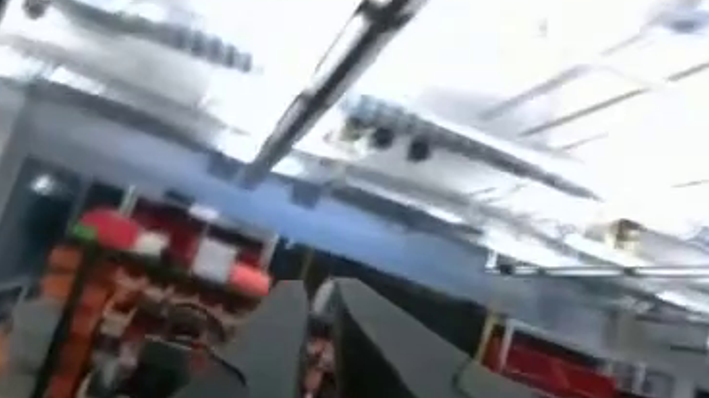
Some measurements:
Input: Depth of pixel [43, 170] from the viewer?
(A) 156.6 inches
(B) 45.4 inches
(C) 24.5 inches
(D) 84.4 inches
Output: A
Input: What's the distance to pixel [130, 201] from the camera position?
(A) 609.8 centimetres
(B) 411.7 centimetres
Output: B
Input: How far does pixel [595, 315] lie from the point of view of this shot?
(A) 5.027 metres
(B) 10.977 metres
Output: A
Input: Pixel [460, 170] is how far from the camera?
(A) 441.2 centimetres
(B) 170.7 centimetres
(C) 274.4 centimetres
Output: A
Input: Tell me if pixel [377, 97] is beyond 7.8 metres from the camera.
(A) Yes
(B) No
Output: B
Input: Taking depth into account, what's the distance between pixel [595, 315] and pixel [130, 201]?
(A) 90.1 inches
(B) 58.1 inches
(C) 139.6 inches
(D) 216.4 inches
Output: C
